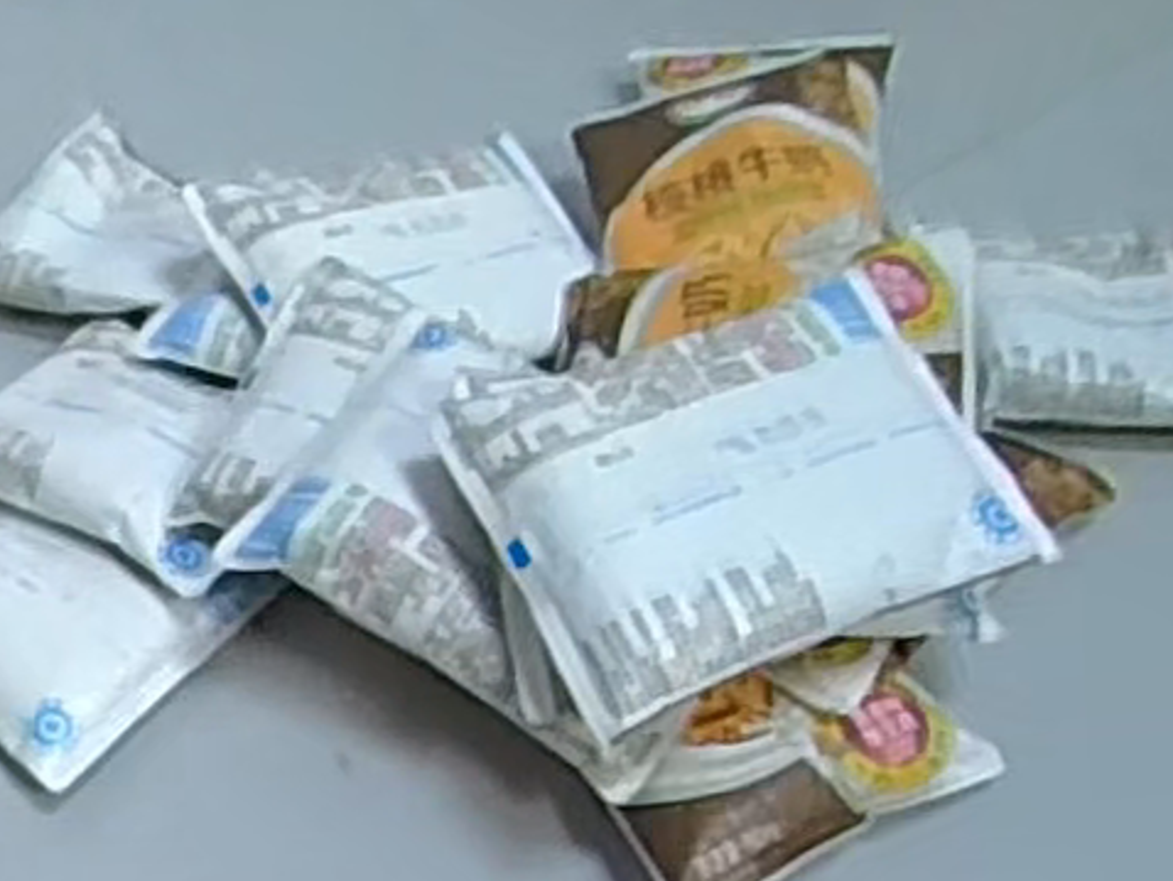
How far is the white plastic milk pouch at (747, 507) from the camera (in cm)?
45.4
